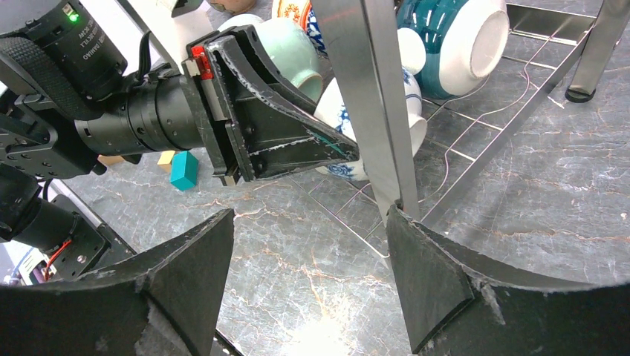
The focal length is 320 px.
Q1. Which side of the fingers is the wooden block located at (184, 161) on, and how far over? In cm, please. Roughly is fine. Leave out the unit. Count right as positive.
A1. -18

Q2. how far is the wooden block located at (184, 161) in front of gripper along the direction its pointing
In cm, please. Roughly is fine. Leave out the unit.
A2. 22

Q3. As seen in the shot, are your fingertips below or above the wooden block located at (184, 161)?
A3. below

